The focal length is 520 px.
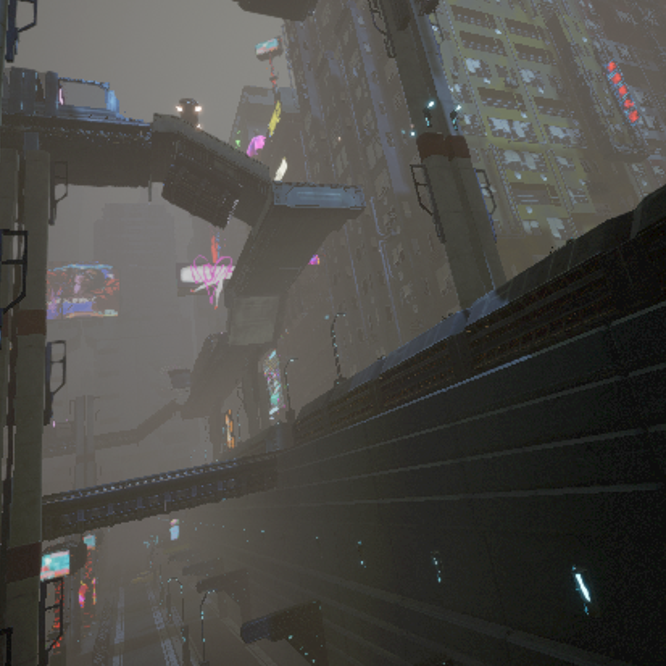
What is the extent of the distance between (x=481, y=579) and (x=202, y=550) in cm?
6070

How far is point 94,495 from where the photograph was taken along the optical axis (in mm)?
29065

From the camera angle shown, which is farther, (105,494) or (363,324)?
(363,324)

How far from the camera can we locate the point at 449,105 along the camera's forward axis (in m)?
20.6

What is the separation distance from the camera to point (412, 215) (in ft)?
119

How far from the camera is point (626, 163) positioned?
42.2 meters

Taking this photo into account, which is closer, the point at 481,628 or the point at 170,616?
the point at 481,628

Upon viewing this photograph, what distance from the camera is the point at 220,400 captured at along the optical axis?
7636cm

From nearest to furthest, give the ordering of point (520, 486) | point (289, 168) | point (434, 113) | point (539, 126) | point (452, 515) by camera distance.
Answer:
1. point (520, 486)
2. point (452, 515)
3. point (434, 113)
4. point (539, 126)
5. point (289, 168)

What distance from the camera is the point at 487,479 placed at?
43.2 feet

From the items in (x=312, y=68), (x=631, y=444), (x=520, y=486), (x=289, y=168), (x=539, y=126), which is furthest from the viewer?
(x=289, y=168)

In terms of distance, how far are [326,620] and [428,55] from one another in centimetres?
2647

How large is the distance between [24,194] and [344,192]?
55.1 ft

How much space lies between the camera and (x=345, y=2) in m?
44.8

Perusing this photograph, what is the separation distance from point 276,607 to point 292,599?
4.34 m

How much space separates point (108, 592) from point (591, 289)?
97.6m

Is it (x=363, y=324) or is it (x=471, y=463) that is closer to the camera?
(x=471, y=463)

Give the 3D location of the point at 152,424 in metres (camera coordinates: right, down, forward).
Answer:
(-26.24, 12.89, 83.26)

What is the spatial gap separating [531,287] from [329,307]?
44.7m

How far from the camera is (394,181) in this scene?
3668 centimetres

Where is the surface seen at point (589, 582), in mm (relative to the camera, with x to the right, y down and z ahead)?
(5221, 4953, 10644)

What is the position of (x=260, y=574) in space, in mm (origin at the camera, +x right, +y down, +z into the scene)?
(-4587, 16099, 38669)

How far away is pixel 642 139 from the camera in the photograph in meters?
43.2
